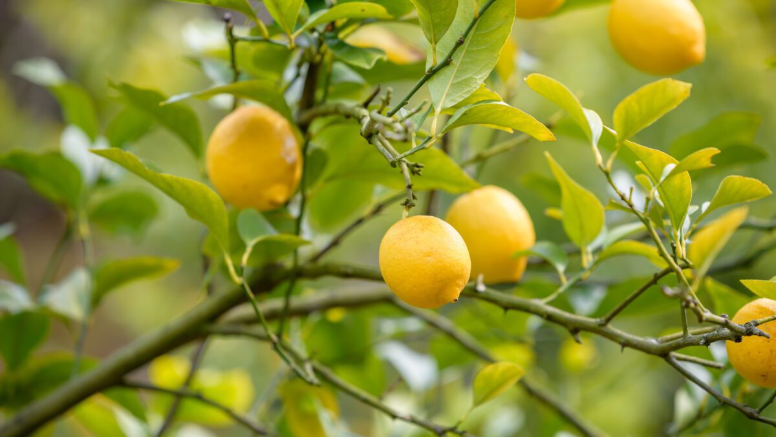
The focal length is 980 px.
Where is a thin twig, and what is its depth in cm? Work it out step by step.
Location: (199, 399)
Opposite edges: (125, 380), (266, 430)
Span in the image = √((266 - 125)² + (430 - 380)²) = 150 px
Real span ≈ 11.5 cm
Distance = focal length × real span / span in the image = 980 × 11.5 / 150 = 75.1 cm
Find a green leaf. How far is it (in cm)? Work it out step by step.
Location: (181, 193)
Opposite edges: (94, 150), (227, 224)
Span in the image = √((227 - 94)² + (224 - 150)²) = 152 px
Real span ≈ 9.6 cm
Distance = focal length × real span / span in the image = 980 × 9.6 / 152 = 61.9 cm
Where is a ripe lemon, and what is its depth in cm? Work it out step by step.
Location: (253, 158)
Opposite edges: (244, 107), (264, 210)
Span in the image = √((264 - 244)² + (210 - 107)²) = 105 px
Real span ≈ 7.1 cm
Distance = focal length × real span / span in the image = 980 × 7.1 / 105 = 66.3 cm
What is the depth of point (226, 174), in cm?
66.0
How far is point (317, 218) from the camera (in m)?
0.882
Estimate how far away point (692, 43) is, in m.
0.714
